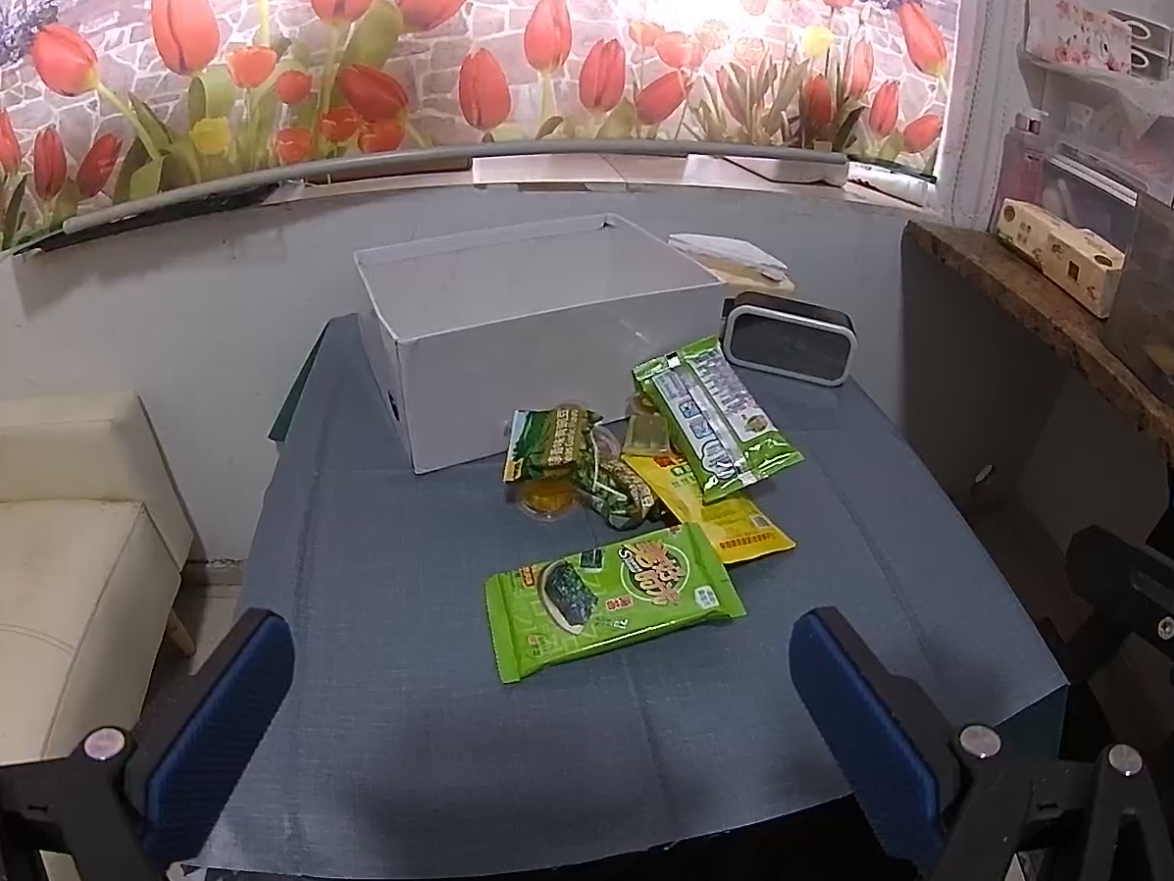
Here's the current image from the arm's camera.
Prompt: Does the green seaweed packet at [723, 434] measure less than 6 inches from side to side?
a) Yes b) No
Response: a)

Prompt: Please tell me the depth of the white box at [478, 328] as seen from the camera.
a) 29.8 inches b) 16.4 inches
Response: b)

